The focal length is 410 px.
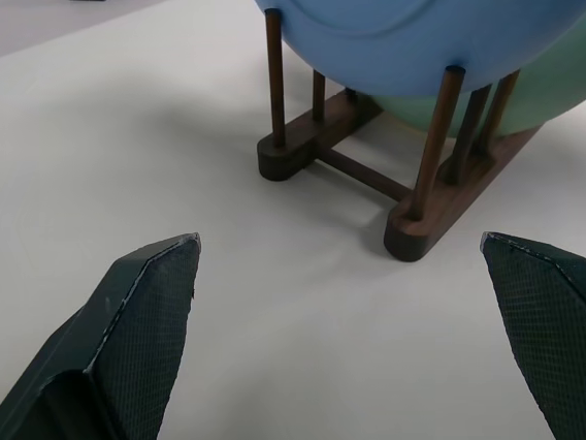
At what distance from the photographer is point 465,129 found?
0.19 metres

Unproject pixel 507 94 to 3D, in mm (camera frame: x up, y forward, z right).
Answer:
(66, 208, 112)

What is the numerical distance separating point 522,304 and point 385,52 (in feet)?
0.38

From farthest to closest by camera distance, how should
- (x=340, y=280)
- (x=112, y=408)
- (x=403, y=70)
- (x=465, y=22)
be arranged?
(x=340, y=280) → (x=403, y=70) → (x=465, y=22) → (x=112, y=408)

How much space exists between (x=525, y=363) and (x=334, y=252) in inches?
4.91

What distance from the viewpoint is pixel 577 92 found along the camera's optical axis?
202 mm

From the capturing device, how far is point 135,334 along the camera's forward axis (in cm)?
6.8

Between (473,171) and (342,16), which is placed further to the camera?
(473,171)

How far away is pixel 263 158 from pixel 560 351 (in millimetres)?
189

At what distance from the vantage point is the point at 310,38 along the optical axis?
184 mm

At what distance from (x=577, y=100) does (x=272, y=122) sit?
162 millimetres

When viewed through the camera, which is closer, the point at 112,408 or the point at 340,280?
the point at 112,408

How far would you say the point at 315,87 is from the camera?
0.25 metres

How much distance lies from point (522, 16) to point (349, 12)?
6.5 cm

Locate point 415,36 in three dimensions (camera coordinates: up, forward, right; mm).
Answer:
(68, 148, 45)

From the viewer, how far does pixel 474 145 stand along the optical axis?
9.15 inches

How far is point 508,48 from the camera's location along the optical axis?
13.3 cm

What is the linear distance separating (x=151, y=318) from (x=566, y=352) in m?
0.07

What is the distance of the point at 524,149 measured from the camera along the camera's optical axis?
0.27 metres

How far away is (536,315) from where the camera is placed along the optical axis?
7.9 cm

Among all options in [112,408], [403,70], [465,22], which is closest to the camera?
[112,408]

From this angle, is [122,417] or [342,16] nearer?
[122,417]

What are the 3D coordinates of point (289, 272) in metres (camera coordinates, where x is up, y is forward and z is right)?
(-0.025, 0.195, -0.002)
